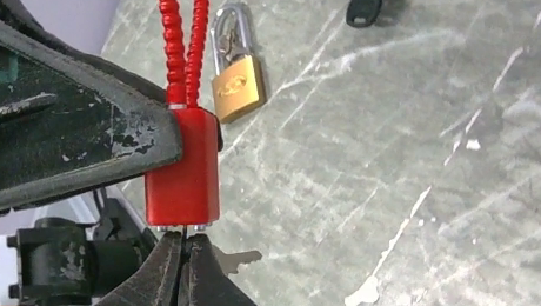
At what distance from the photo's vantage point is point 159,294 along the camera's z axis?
0.091m

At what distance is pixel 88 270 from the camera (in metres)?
0.491

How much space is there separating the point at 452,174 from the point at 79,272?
34.3 centimetres

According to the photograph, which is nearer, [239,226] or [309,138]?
[309,138]

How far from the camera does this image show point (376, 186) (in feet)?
1.253

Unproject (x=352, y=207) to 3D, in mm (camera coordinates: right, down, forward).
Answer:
(60, 42, 394)

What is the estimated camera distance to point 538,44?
0.323 m

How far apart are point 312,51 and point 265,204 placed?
13.7 centimetres

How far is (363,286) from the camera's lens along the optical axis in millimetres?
378

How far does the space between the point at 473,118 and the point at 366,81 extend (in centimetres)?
8.7

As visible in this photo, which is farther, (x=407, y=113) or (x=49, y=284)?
(x=49, y=284)

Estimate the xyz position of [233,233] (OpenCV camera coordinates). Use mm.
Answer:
(-36, 76, 478)

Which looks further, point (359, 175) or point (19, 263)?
point (19, 263)

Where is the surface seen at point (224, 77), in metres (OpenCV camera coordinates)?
(-0.046, -0.072, 0.494)

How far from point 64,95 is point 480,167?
278 mm

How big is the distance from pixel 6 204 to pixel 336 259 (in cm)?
30.7

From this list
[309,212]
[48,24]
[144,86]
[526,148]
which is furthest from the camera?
[48,24]

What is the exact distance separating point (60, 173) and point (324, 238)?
30.3 centimetres

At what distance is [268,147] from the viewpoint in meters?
0.459

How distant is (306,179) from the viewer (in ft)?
1.401

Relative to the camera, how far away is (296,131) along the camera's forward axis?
44.0cm

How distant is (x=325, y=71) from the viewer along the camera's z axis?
1.401 feet

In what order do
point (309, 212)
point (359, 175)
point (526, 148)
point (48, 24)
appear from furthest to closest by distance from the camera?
point (48, 24) > point (309, 212) > point (359, 175) > point (526, 148)
